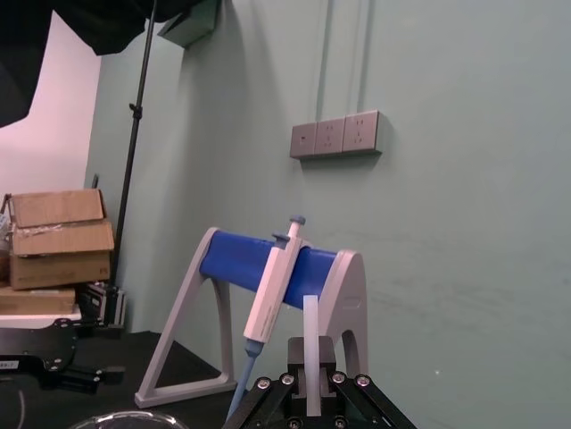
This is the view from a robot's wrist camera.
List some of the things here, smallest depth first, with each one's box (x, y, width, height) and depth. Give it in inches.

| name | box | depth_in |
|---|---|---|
| blue and white pipette stand | [135, 218, 233, 190] | 15.3 |
| grey wall socket | [290, 110, 93, 49] | 31.6 |
| black softbox | [0, 0, 200, 127] | 46.0 |
| cardboard box | [0, 287, 75, 28] | 61.0 |
| cardboard box | [8, 189, 106, 101] | 63.0 |

